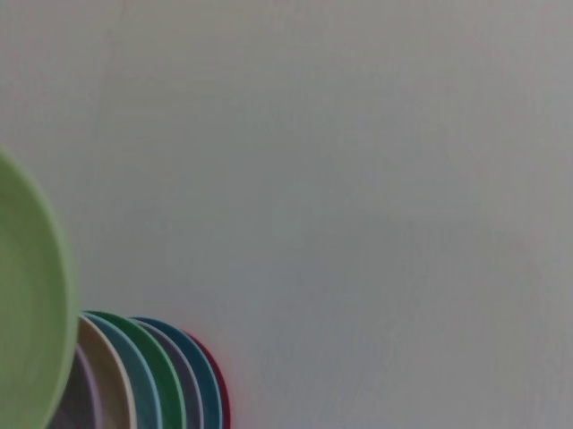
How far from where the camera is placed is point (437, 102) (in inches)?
21.40

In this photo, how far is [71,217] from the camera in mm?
636

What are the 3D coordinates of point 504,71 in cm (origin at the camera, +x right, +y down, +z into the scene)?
(20.6, -14.0, 53.2)

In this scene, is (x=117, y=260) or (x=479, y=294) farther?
(x=117, y=260)

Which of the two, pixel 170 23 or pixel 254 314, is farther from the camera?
pixel 170 23

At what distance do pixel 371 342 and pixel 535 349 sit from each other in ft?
0.458

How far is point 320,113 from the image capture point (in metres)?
0.579

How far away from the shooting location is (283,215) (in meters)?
0.562

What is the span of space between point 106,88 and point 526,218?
1.639 ft

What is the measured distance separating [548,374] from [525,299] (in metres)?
0.063

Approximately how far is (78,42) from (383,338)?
527 millimetres

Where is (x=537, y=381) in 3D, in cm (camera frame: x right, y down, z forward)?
(20.5, 13.9, 45.9)

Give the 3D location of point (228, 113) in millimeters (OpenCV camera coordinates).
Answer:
(-72, -116, 613)

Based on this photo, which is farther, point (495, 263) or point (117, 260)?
point (117, 260)

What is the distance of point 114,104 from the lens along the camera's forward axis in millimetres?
662

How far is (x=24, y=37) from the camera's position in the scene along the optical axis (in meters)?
0.715

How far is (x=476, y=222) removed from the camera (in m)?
0.504

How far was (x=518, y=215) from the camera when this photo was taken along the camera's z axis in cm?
49.5

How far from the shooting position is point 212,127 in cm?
61.4

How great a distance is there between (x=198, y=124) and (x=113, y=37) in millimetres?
182

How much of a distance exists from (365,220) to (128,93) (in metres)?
0.335
